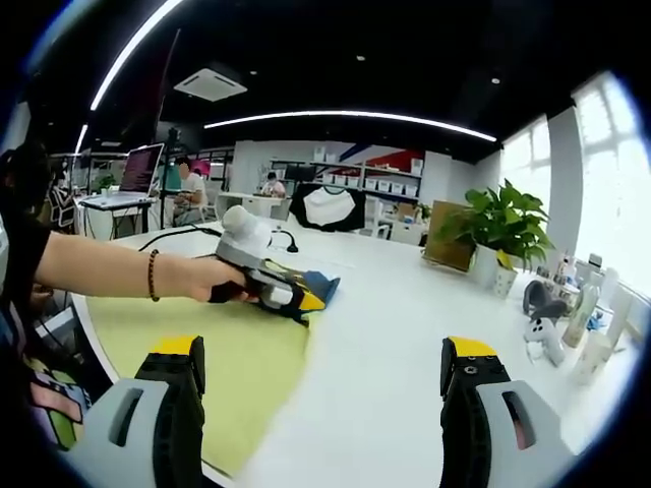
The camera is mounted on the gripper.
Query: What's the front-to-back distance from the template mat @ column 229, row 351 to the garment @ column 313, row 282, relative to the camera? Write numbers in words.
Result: two hundred twenty-six millimetres
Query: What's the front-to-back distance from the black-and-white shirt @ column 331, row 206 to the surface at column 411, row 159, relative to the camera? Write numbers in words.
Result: three thousand four hundred twenty-two millimetres
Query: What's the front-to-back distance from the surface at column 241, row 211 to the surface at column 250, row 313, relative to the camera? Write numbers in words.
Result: forty-five millimetres
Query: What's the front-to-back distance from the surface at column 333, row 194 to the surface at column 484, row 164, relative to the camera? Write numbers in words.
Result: two thousand two hundred seventy-three millimetres
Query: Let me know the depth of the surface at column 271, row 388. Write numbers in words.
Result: one hundred seventy-six millimetres
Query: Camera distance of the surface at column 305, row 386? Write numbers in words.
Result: one hundred eighty-seven millimetres
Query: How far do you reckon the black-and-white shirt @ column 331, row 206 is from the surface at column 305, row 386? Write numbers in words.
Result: one thousand one hundred seventy-one millimetres
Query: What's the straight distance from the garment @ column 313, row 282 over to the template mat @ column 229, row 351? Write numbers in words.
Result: two hundred forty-nine millimetres
